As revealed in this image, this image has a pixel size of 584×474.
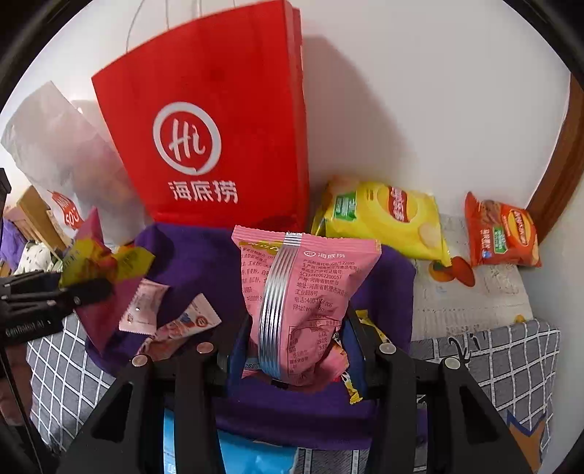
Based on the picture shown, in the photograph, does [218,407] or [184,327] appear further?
[184,327]

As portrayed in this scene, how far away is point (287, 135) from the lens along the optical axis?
16.9 cm

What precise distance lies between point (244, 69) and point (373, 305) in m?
0.246

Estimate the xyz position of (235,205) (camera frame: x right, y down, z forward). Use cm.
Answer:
(-6.7, -4.7, 24.1)

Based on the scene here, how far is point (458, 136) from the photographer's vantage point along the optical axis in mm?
228

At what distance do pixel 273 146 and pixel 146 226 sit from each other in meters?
0.262

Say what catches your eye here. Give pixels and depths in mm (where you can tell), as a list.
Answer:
- blue packet (256,456)
- pink snack bag (299,292): 92 mm
- orange chip bag (500,233)
- grey checked cloth (511,365)
- red paper bag (226,139): 180 mm
- purple bin (193,263): 273 mm

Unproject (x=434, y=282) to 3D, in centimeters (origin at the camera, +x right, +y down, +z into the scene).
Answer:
(17.6, 4.5, 24.6)

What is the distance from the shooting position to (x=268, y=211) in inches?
9.40

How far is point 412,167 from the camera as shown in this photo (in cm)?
28.5

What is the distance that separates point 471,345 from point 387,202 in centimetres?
20.8

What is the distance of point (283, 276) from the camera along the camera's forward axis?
9.7cm

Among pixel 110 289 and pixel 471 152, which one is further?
pixel 471 152

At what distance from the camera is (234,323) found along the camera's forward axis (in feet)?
0.292

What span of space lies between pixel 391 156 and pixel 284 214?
178 millimetres

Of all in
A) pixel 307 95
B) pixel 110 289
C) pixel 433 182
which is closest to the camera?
pixel 110 289

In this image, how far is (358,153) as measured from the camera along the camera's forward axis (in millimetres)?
286

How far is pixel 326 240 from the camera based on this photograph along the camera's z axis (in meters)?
0.117
